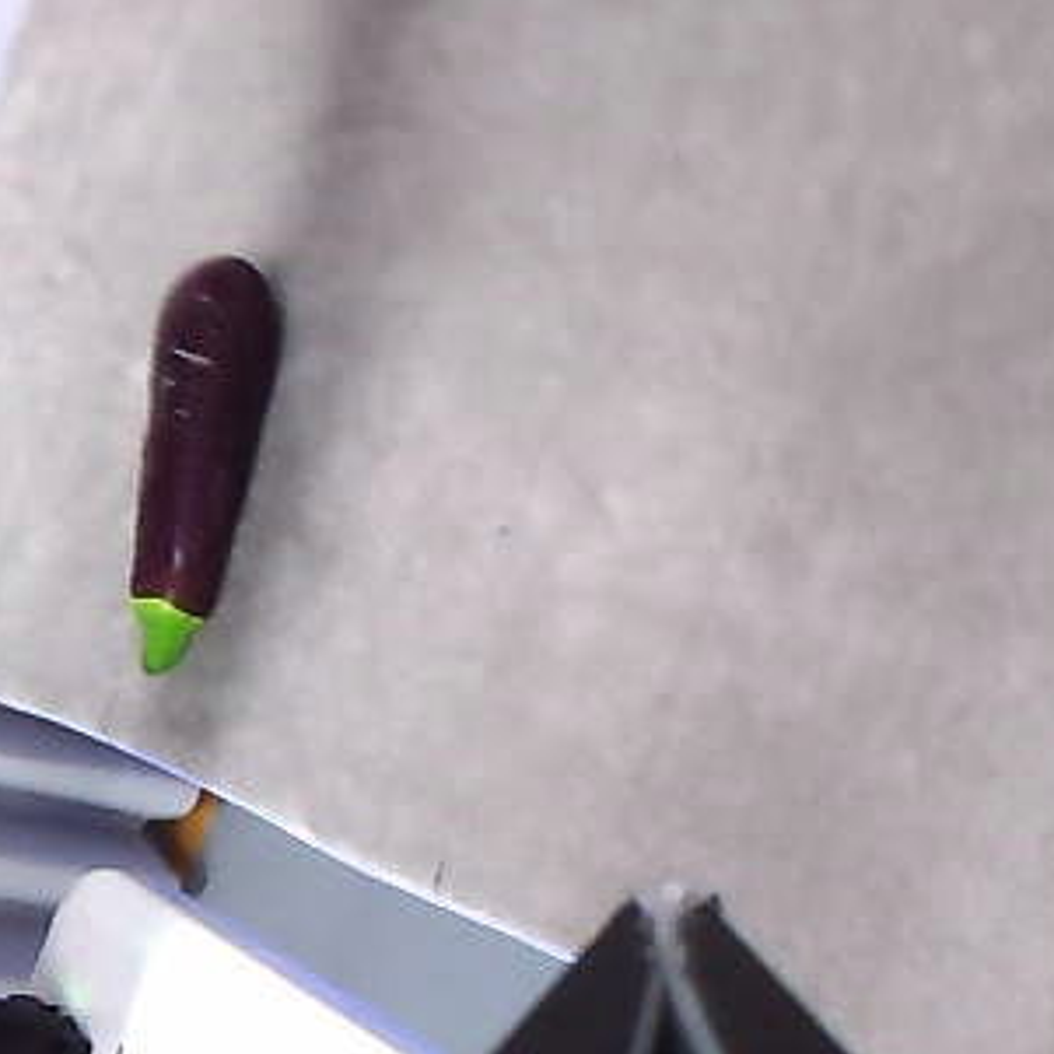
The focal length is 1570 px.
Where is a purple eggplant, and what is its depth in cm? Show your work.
Position in the image: (197, 456)
Edges: (163, 672), (232, 258)
Size in pixels = √((232 - 163)² + (672 - 258)²) = 420 px
Actual size ≈ 17.1 cm
Distance = focal length · actual size / size in pixels = 1570 · 17.1 / 420 = 63.9 cm
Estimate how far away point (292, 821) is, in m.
0.57
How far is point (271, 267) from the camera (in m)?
0.68
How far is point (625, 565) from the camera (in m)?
0.50
